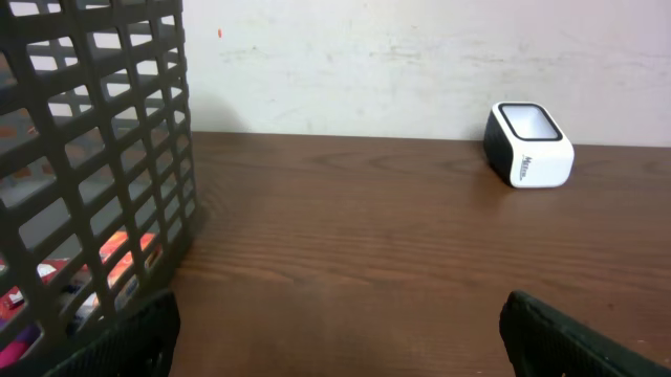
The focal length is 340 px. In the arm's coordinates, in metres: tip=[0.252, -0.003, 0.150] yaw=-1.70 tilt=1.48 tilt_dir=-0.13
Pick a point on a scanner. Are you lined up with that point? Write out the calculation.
Scanner: at (529, 146)
Going straight down, the gripper lands: below the picture
Offset right in the picture ≈ 0.254 m
Offset up in the picture ≈ 0.350 m
Picture right, in the arm's axes = (cos(yaw), sin(yaw)) = (cos(-1.70), sin(-1.70)) = (-0.129, -0.992)
Picture up, in the arm's axes = (-sin(yaw), cos(yaw)) = (0.992, -0.129)
Move = offset right × picture right + offset up × picture up = 0.254 × (-0.129, -0.992) + 0.350 × (0.992, -0.129) = (0.314, -0.297) m
New position = tip + move = (0.252, -0.003) + (0.314, -0.297) = (0.566, -0.300) m
Length of the move = √(0.314² + (-0.297)²) = 0.432 m
Lined up (within 0.02 m)? 0.432 ≥ 0.02, so no
